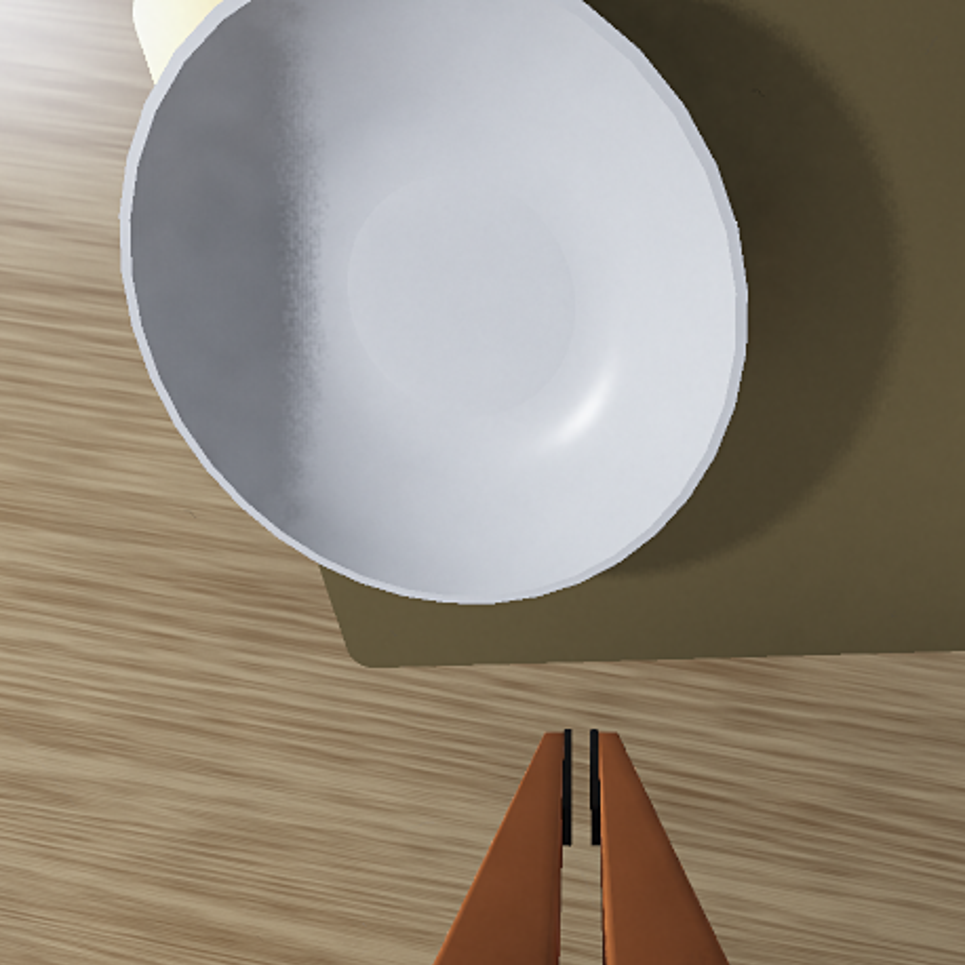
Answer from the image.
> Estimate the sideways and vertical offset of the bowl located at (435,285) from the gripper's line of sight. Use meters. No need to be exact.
0.05 meters to the left and 0.05 meters up should do it.
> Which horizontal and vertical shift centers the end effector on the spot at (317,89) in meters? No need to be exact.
Shift 0.07 meters to the left and 0.11 meters up.
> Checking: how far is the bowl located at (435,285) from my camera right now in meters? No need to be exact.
0.26 meters.
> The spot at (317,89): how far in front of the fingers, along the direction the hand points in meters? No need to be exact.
0.15 meters along the approach axis.
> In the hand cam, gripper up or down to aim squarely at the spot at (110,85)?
Needs to go up.
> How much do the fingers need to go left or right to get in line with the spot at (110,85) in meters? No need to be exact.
0.14 meters to the left to line up with the spot at (110,85).
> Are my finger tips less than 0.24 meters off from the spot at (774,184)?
Yes
